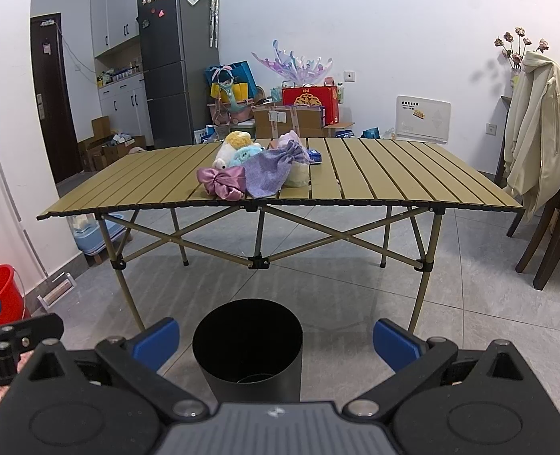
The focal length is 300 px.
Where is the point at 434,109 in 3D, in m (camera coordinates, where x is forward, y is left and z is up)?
(1.965, -1.190, 0.943)

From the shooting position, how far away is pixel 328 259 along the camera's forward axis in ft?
3.98

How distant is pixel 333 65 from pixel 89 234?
7.013ft

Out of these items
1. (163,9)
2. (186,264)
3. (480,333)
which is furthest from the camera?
(163,9)

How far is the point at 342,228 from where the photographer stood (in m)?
1.44

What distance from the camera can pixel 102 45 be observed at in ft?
8.71

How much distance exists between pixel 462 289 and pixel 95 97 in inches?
164.69

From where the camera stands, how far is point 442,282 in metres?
1.03

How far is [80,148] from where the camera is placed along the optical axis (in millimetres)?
2991

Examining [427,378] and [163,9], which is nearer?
[427,378]

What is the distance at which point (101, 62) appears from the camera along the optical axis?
2.91 meters

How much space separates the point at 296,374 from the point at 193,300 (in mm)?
629

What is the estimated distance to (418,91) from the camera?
6.482ft

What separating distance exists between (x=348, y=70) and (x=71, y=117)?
3145 mm

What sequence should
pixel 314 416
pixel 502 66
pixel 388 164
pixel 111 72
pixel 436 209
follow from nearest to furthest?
pixel 314 416 < pixel 436 209 < pixel 388 164 < pixel 502 66 < pixel 111 72

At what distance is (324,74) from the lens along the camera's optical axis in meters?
2.24

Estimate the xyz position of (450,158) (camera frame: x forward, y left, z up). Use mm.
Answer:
(787, -518, 222)

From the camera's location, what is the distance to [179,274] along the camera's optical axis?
118.1cm

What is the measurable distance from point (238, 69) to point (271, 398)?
2.46m

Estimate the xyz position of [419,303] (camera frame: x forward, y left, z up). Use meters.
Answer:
(0.686, -0.358, -0.189)

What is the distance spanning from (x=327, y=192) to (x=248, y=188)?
0.485 ft

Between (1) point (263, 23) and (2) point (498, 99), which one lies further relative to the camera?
(1) point (263, 23)

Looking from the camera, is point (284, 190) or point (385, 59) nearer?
point (284, 190)
